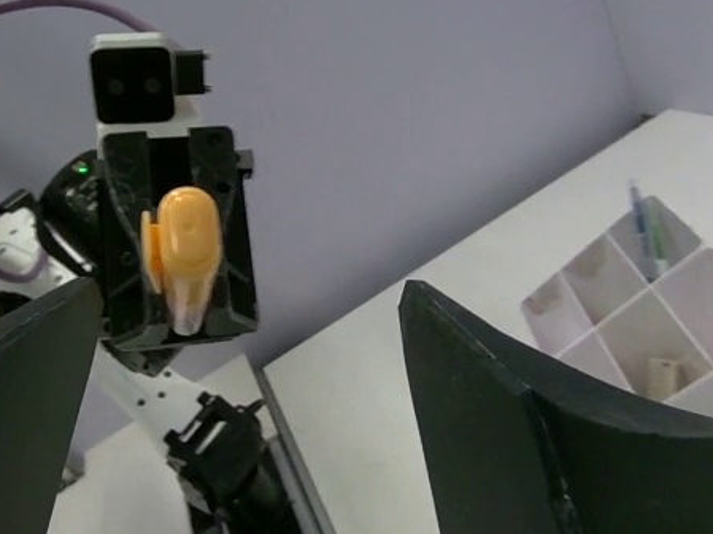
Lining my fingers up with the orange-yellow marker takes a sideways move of 15 millimetres to the left.
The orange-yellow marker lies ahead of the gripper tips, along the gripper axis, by 8 millimetres.
